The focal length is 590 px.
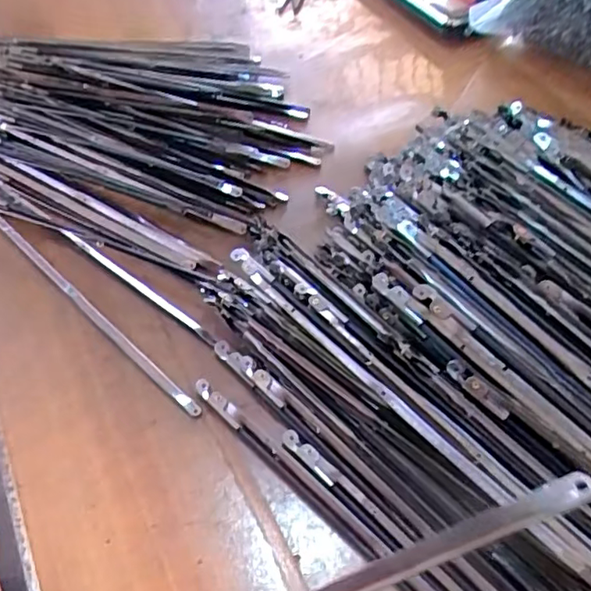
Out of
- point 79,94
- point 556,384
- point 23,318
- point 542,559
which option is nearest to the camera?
point 542,559

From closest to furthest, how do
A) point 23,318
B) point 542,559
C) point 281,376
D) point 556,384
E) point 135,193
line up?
point 542,559
point 556,384
point 281,376
point 23,318
point 135,193

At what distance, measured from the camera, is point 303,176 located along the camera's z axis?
0.34 m

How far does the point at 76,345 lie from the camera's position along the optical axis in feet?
0.87

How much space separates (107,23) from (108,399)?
46.8cm

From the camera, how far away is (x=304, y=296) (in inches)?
10.34

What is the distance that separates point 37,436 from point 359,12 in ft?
1.30

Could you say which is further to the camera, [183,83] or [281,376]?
[183,83]

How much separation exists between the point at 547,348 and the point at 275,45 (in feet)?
1.00

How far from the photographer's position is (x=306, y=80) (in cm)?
40.8

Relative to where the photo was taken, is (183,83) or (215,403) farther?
(183,83)

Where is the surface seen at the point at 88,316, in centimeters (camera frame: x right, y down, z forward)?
(-9.9, 1.0, 27.3)

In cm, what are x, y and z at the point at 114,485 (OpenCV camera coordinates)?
(-7.1, 7.5, 22.2)

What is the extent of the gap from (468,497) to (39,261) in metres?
0.23

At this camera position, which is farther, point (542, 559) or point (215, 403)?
point (215, 403)

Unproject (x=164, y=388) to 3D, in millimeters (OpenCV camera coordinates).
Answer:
(-58, 41, 252)

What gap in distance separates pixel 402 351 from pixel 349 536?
0.07 meters

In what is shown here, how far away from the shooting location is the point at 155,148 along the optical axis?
13.52 inches

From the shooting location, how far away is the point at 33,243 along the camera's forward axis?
0.30 m

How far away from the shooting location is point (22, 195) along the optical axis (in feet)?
1.06

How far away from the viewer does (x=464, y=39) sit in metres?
0.45

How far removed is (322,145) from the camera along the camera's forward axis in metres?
0.36

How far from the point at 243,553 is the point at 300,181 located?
0.681 ft
